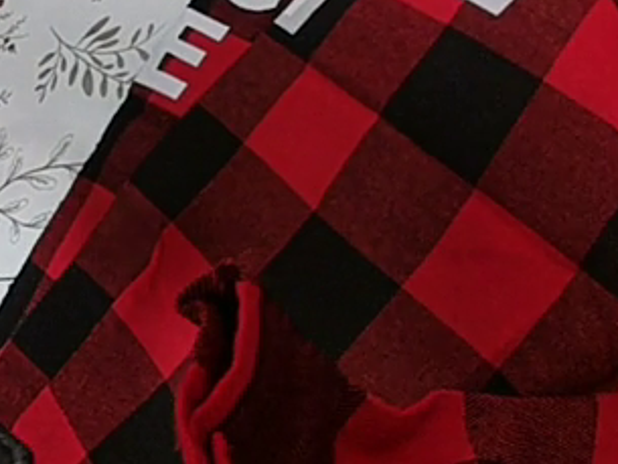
[request] From this vantage point, how far off is pixel (x=606, y=55)?
[reply] I'd estimate 18.2 cm.
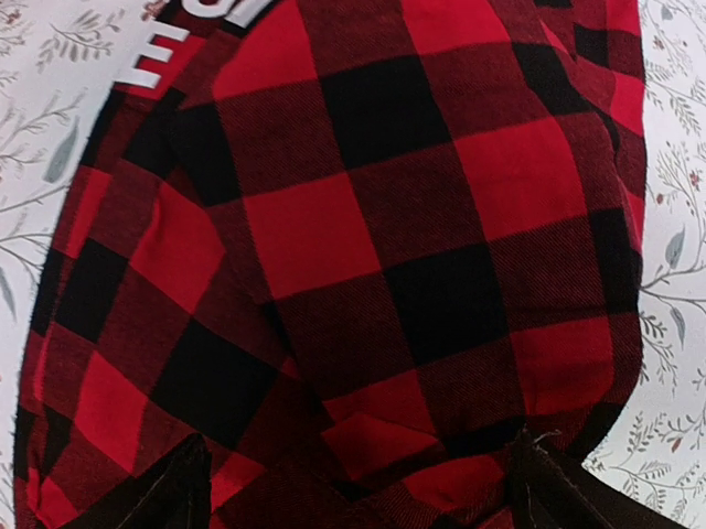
[request] From this vantage point, how far off is pixel (x=311, y=355)?
[reply] I'd estimate 12.9 cm.
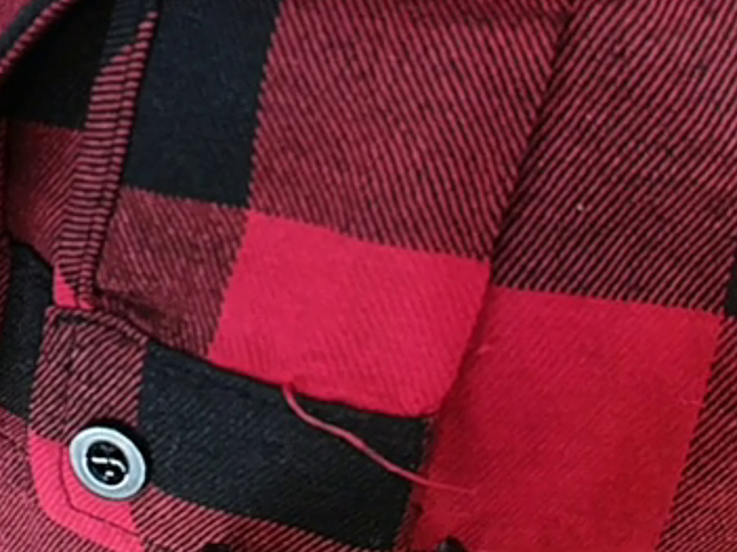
[request] From this vantage point, how far off is pixel (x=53, y=299)?
[reply] I'd estimate 9.8 cm.
